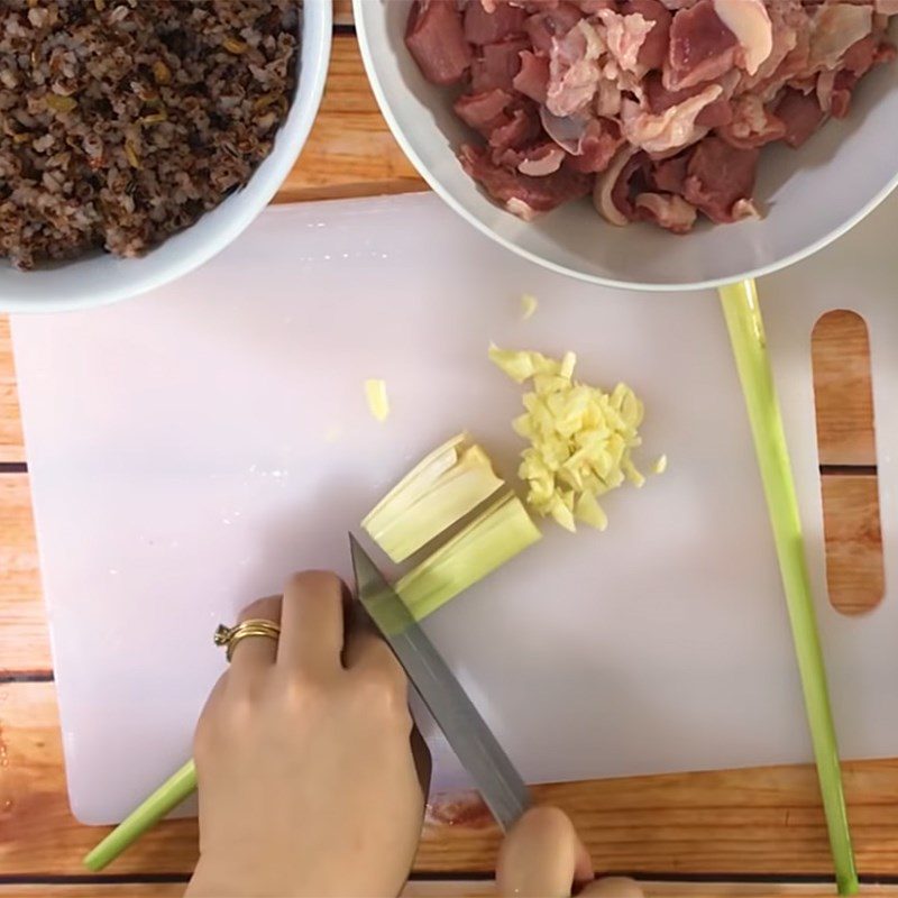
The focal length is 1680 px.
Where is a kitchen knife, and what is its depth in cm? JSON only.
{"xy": [441, 693], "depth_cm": 57.2}
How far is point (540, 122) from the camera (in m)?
0.520
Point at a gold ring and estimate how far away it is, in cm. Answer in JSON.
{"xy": [244, 632], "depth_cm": 56.4}
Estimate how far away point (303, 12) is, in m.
0.510
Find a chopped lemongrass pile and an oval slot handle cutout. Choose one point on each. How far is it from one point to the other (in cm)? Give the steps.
Chopped lemongrass pile: at (573, 438), depth ≈ 56.5 cm
Oval slot handle cutout: at (848, 461), depth ≈ 58.2 cm
Gap in the image plane ≈ 9.7 cm
Depth gap = 58.2 - 56.5 = 1.7 cm
Total distance = sqrt(gap in the image plane^2 + depth gap^2) = sqrt(9.7^2 + 1.7^2) = 9.8 cm
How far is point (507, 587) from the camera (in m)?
0.586
